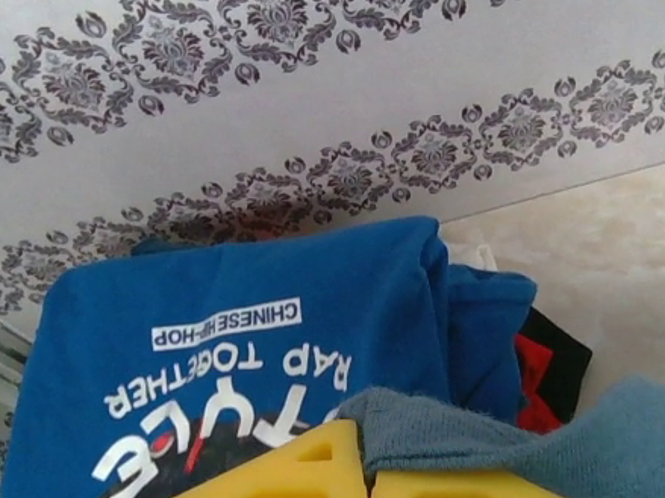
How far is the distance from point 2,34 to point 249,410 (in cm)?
22.5

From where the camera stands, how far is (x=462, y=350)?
0.258 meters

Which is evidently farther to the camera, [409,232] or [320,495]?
[409,232]

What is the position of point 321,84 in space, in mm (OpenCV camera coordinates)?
(-6, -96, 347)

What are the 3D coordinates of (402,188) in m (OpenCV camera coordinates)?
(0.050, -0.043, 0.423)

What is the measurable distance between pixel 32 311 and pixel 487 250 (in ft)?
1.206

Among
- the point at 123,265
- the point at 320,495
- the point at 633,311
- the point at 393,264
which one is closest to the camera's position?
the point at 320,495

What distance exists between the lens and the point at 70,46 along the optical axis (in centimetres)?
31.4

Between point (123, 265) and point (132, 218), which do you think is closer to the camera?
point (123, 265)

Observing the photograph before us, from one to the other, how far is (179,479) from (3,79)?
229 millimetres

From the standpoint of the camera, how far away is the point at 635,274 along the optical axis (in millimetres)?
381

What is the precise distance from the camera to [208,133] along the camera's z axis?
0.369 meters

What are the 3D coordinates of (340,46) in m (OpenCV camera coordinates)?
(0.004, -0.112, 0.328)

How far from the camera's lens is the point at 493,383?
25.6 cm

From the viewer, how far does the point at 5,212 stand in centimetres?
40.7

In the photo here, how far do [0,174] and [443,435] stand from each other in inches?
14.94

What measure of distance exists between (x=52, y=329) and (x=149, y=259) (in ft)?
0.197

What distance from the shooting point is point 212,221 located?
435 mm

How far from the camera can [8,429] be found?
20.61 inches

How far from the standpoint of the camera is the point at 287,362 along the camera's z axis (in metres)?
0.276

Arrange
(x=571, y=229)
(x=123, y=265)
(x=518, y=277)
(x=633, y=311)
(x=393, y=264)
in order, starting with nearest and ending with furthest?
1. (x=393, y=264)
2. (x=518, y=277)
3. (x=123, y=265)
4. (x=633, y=311)
5. (x=571, y=229)

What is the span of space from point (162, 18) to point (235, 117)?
7.3 centimetres

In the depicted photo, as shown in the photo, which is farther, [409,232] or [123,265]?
[123,265]
